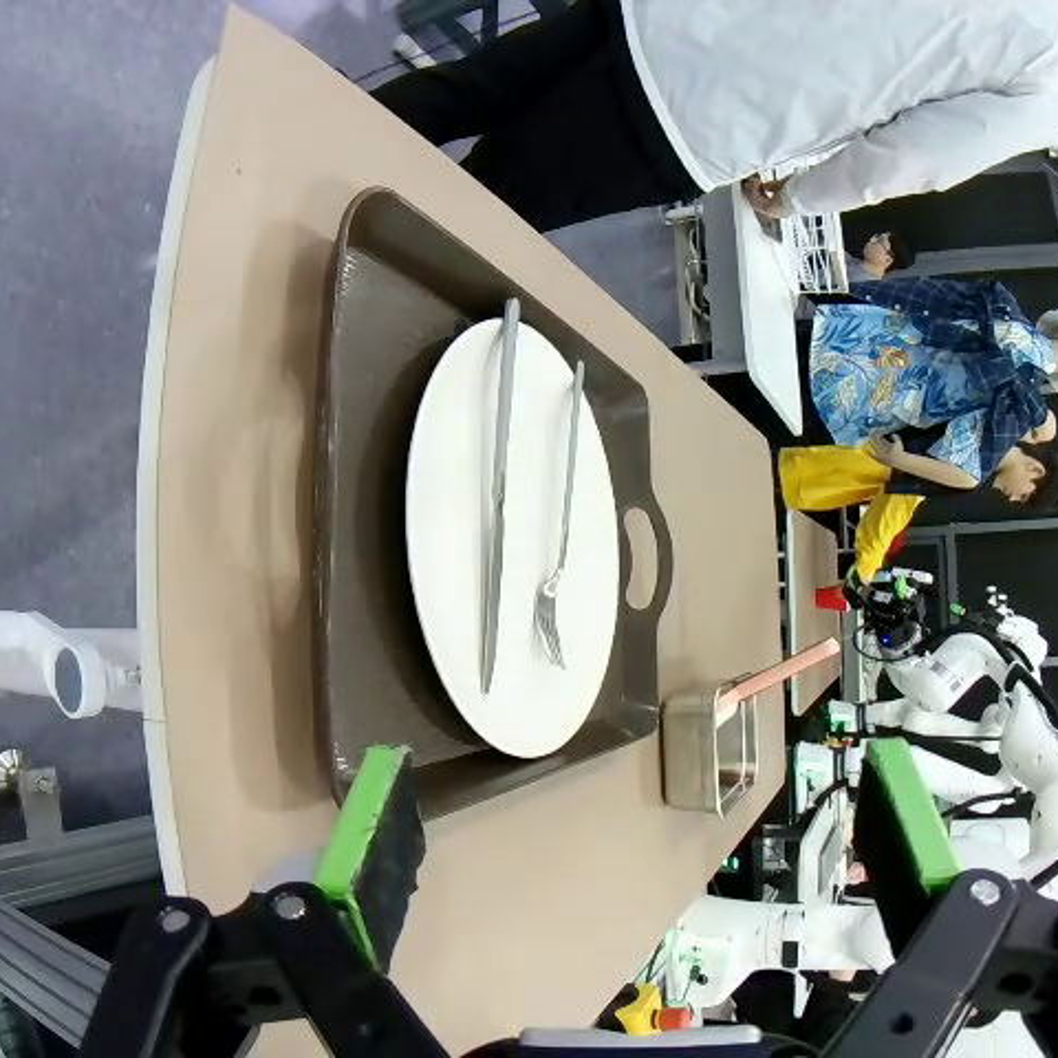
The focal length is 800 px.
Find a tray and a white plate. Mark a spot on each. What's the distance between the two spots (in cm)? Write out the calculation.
Tray: at (406, 287), depth ≈ 39.6 cm
White plate: at (534, 706), depth ≈ 46.4 cm
Gap in the image plane ≈ 23.8 cm
Depth gap = 46.4 - 39.6 = 6.8 cm
Total distance = √(gap in the image plane² + depth gap²) = √(23.8² + 6.8²) = 24.8 cm
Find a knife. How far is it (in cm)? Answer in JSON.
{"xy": [510, 309], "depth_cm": 44.0}
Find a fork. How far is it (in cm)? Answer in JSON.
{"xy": [545, 607], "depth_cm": 49.3}
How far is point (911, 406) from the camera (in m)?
1.995
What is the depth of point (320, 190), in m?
0.332
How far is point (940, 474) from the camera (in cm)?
193.3
